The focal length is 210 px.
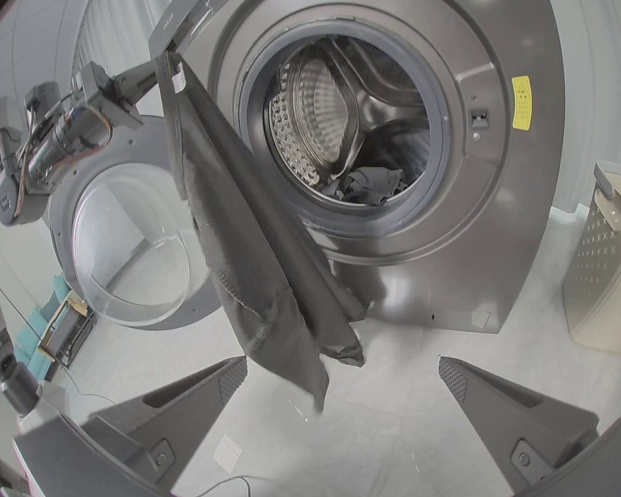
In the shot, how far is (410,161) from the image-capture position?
0.505 meters

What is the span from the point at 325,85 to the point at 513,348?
806 millimetres

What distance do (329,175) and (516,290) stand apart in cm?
58.3

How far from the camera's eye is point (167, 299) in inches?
16.52

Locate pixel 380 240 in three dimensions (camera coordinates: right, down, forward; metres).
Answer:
(0.119, -0.014, 0.338)

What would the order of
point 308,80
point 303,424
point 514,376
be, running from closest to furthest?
point 514,376, point 303,424, point 308,80

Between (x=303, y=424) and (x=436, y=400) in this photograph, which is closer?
(x=436, y=400)

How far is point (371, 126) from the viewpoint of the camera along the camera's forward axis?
1.542 ft

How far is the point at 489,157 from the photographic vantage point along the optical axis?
0.167 metres

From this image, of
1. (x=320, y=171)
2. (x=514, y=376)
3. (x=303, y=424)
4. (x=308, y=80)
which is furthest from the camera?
(x=320, y=171)

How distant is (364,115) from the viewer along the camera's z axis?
0.453m

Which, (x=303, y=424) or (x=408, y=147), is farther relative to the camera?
(x=408, y=147)

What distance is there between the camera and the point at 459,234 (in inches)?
9.72

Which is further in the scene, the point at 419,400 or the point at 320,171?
the point at 320,171

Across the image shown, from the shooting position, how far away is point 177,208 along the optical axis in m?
0.350

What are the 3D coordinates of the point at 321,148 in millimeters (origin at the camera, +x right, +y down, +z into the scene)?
(30, -307, 592)

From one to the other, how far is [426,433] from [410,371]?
144mm

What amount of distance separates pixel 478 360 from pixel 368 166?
0.594 metres

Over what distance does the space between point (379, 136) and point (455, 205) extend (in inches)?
13.99

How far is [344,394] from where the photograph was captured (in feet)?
1.377

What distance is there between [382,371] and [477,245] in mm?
364

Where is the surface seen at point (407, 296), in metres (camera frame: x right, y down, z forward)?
(0.202, 0.101, 0.391)

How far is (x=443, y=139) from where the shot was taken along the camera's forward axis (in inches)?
7.39
